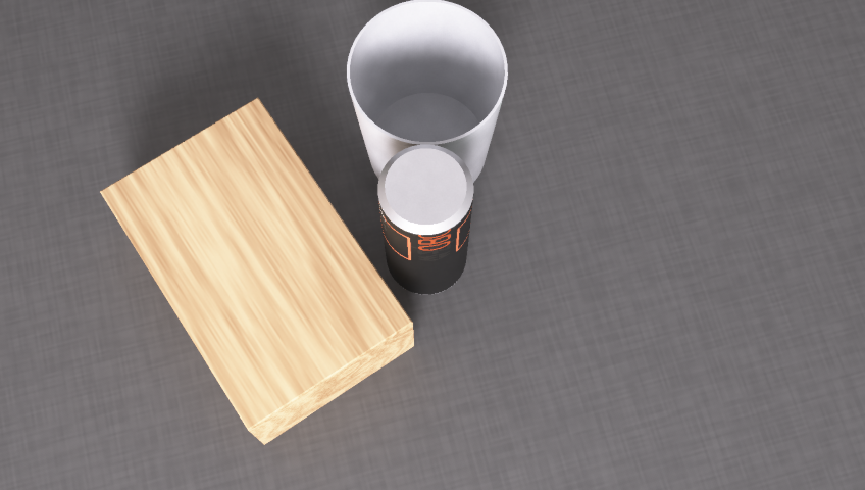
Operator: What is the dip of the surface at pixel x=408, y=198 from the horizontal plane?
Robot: 0 degrees
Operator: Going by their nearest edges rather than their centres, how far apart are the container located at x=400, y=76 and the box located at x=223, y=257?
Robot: 4.0 cm
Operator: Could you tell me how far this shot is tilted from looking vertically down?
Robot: 18 degrees
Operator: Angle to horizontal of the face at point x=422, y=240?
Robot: 90 degrees
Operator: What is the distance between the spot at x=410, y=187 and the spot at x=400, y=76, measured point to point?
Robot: 15.3 cm
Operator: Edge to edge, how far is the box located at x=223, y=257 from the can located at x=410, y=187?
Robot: 1.3 cm
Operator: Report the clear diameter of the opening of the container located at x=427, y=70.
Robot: 9.1 cm
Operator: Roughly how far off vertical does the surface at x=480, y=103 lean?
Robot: 3 degrees
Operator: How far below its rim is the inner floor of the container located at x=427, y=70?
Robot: 11.1 cm
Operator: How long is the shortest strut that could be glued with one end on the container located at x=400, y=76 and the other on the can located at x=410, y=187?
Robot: 0.6 cm
